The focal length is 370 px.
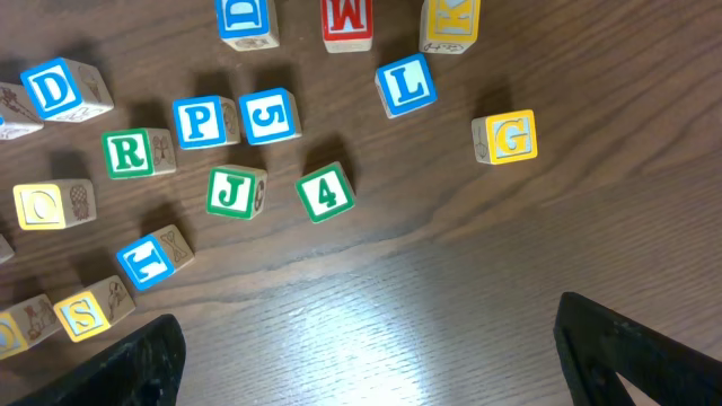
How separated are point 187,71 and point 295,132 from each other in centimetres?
9.4

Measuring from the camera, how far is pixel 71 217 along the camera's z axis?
24.3 centimetres

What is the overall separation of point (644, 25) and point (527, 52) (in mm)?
80

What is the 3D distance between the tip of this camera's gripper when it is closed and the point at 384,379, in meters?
0.220

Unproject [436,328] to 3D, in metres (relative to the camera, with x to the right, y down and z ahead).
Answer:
(0.060, 0.098, 0.280)

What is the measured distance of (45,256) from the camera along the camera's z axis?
0.272m

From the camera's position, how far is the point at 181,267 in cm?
27.3

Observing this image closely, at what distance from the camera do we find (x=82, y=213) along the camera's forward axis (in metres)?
0.253

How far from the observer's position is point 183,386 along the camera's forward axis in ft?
0.948

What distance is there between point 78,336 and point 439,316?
0.842 feet

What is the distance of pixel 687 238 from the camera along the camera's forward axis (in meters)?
0.268

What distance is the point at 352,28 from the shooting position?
0.711 ft

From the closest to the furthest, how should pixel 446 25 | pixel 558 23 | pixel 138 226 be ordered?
pixel 446 25 → pixel 558 23 → pixel 138 226

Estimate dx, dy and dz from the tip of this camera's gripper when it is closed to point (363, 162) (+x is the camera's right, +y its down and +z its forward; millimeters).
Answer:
(5, -62, 165)

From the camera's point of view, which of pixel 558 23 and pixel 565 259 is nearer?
pixel 558 23

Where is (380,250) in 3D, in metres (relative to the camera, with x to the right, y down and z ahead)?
(0.017, 0.037, 0.270)

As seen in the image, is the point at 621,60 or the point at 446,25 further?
the point at 621,60

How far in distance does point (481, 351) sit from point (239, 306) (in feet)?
0.621

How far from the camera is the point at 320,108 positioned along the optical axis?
25.5cm

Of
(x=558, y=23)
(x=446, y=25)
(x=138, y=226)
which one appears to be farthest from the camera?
(x=138, y=226)

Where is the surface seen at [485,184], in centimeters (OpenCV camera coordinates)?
(9.2, -1.2, 26.2)

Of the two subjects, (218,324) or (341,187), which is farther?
(218,324)

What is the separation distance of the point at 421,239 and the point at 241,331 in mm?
154

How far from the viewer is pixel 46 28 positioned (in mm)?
247

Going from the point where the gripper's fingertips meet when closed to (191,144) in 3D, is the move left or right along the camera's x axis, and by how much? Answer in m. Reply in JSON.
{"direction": "left", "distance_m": 0.104}

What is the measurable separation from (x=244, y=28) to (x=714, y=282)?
1.240 feet

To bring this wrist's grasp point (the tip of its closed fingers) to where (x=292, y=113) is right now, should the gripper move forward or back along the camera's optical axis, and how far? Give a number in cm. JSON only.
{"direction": "forward", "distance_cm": 13.4}
